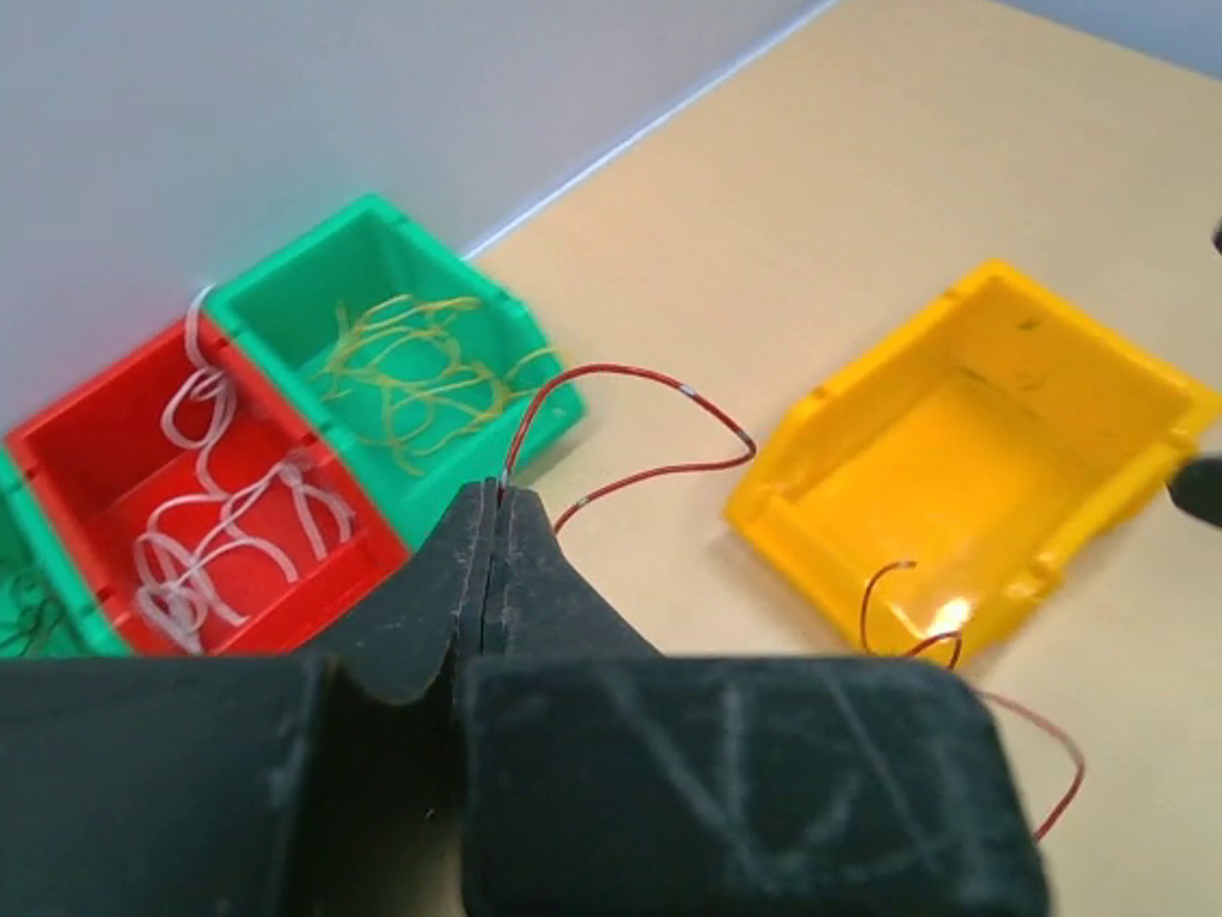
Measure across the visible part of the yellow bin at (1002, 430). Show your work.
Actual size ≈ 18.1 cm
Edges: (819, 606), (1100, 325)
Size in the image = √((1100 − 819)² + (606 − 325)²) = 397 px
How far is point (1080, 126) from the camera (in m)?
0.56
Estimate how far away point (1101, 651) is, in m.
0.38
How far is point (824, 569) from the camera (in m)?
0.38
